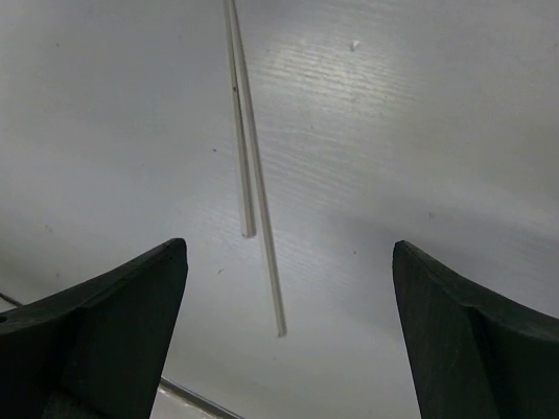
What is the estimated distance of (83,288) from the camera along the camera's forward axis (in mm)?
100

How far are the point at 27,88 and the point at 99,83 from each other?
0.074 metres

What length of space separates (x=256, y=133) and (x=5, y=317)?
0.651 ft

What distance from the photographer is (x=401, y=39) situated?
0.220 meters

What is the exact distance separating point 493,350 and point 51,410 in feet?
0.253

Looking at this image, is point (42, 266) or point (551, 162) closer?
point (551, 162)

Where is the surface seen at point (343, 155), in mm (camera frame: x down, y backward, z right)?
(-33, -246, 39)

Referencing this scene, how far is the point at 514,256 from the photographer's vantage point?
221 mm

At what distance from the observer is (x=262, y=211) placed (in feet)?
0.893

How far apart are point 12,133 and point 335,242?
28.5cm

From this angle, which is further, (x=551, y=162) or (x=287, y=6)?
(x=287, y=6)

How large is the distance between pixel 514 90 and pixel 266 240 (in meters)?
0.170

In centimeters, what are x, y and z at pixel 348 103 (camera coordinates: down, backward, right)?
(-6.2, -23.9, 4.1)

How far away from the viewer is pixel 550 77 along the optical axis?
7.75 inches

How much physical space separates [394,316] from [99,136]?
24.7cm

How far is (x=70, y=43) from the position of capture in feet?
1.004

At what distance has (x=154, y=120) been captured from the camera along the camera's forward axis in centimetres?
29.2

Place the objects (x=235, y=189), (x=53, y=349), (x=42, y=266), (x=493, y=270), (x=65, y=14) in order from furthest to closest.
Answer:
(x=42, y=266) > (x=65, y=14) > (x=235, y=189) > (x=493, y=270) > (x=53, y=349)

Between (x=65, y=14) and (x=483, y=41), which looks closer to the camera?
(x=483, y=41)

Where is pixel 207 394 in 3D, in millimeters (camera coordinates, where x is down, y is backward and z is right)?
(144, -327, -56)

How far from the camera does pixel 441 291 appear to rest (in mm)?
94

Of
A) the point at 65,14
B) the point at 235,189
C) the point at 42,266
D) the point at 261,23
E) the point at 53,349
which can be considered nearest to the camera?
the point at 53,349

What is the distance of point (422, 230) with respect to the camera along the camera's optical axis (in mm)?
237
